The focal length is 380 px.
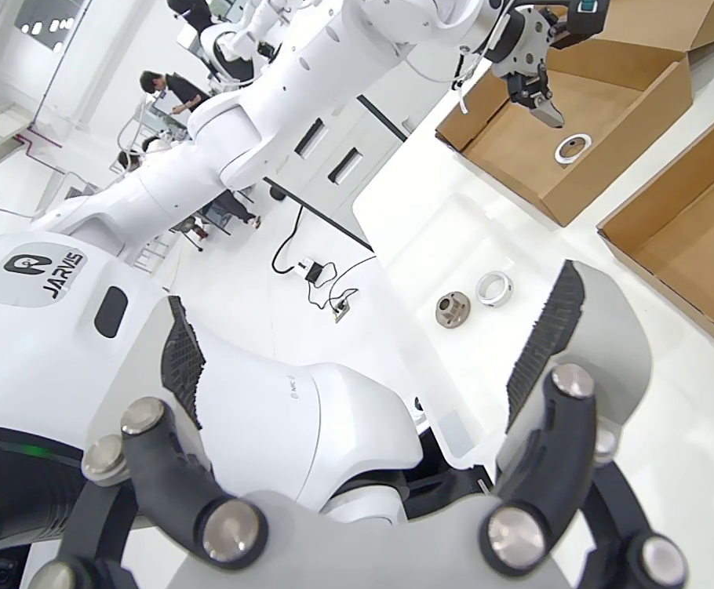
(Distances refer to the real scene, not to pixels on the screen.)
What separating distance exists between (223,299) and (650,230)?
3.85 m

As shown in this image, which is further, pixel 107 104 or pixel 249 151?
pixel 107 104

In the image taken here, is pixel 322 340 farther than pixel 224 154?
Yes

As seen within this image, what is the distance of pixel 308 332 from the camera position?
2.46 metres

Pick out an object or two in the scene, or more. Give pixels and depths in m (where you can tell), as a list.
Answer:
- silver ring (573, 147)
- flanged metal bushing (453, 309): 0.529 m

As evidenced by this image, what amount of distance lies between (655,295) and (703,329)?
0.178 ft

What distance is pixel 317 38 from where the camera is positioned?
37.9cm

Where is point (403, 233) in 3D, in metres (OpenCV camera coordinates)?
(0.082, -0.117, 0.732)

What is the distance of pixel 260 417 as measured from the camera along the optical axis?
0.45m

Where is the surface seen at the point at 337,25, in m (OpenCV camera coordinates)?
(-0.023, -0.270, 0.364)

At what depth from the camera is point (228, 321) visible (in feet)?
11.56

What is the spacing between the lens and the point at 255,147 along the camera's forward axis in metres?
0.47

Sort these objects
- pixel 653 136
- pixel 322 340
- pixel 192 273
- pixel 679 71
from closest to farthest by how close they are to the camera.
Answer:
pixel 679 71, pixel 653 136, pixel 322 340, pixel 192 273

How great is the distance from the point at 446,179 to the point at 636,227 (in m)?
0.39

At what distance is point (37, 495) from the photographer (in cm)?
30.2

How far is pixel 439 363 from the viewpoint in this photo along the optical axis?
538mm

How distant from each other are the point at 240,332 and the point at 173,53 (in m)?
4.27

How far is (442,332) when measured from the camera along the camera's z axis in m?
0.56
